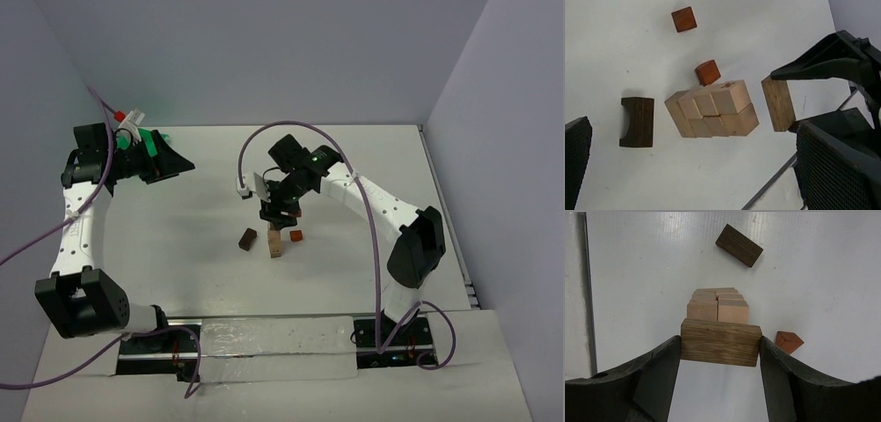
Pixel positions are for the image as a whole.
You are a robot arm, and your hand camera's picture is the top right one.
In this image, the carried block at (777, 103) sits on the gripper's right.
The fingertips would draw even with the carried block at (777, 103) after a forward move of 14.3 centimeters.
